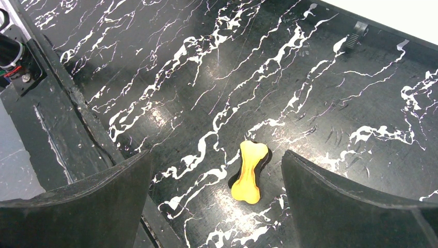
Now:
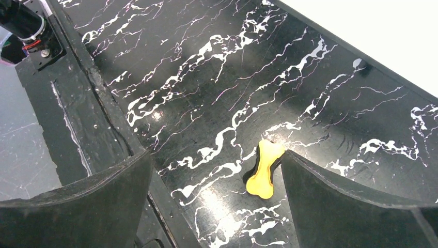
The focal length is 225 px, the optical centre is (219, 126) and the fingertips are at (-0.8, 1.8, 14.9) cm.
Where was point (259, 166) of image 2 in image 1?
[243, 170]
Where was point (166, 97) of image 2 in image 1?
[145, 108]
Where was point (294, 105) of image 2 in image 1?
[276, 100]
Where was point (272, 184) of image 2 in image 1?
[258, 187]
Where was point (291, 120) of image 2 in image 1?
[274, 116]
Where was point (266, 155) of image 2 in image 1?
[249, 157]
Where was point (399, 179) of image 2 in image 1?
[395, 167]
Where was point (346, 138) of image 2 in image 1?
[334, 129]
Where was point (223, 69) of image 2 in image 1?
[200, 71]
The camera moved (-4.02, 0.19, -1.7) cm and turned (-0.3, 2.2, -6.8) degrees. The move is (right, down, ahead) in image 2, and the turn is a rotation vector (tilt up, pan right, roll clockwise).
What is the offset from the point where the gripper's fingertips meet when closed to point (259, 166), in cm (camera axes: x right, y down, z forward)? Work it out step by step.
In image 1: (243, 170)
Lens distortion: small
Without the rotation = (243, 170) rotated by (0.3, -2.2, 6.8) degrees = (229, 171)
Shift in x = 229 - 259 = -30 px
Pixels from centre = 229 - 219 = 10 px
Depth = (focal length * move right - pixels from centre * move ahead) / shift = (225 * (-4.02) - 10 * (-1.7)) / (-30) = (-904.5 - (-17)) / (-30) = -887.5 / (-30) = 29.6 cm
Right of the camera = (x - centre x) * depth / focal length = (259 - 219) * 29.6 / 225 = 5.3 cm
Down from the camera = (y - centre y) * depth / focal length = (166 - 126) * 29.6 / 225 = 5.3 cm
From the fingertips = (right, down, depth) - fingertips = (5.3, 5.3, 29.6) - (-0.8, 1.8, 14.9) = (6.1, 3.5, 14.7) cm
Between the fingers? no
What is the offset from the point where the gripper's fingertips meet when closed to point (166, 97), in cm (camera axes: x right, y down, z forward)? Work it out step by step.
In image 1: (145, 108)
Lens distortion: small
Without the rotation = (145, 108) rotated by (0.3, -2.2, 6.8) degrees = (138, 97)
Shift in x = 138 - 166 = -28 px
Pixels from centre = 138 - 219 = -81 px
Depth = (focal length * move right - pixels from centre * move ahead) / shift = (225 * (-4.02) - (-81) * (-1.7)) / (-28) = (-904.5 - 137.7) / (-28) = -1042.2 / (-28) = 37.2 cm
Right of the camera = (x - centre x) * depth / focal length = (166 - 219) * 37.2 / 225 = -8.8 cm
Down from the camera = (y - centre y) * depth / focal length = (97 - 126) * 37.2 / 225 = -4.8 cm
From the fingertips = (right, down, depth) - fingertips = (-8.8, -4.8, 37.2) - (-0.8, 1.8, 14.9) = (-8.0, -6.6, 22.3) cm
Between the fingers? no
